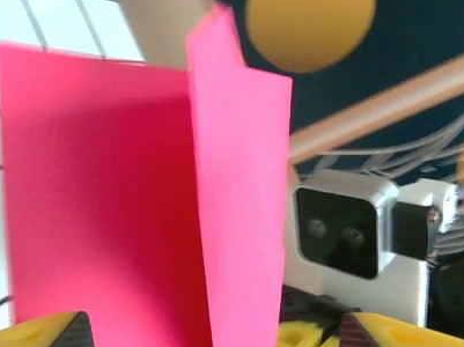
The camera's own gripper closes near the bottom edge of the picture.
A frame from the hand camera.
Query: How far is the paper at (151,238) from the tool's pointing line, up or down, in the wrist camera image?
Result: 0.3 cm up
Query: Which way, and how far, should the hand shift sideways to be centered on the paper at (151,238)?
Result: 1.7 cm left
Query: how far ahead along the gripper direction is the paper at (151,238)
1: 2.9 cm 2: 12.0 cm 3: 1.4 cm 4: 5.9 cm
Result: 1
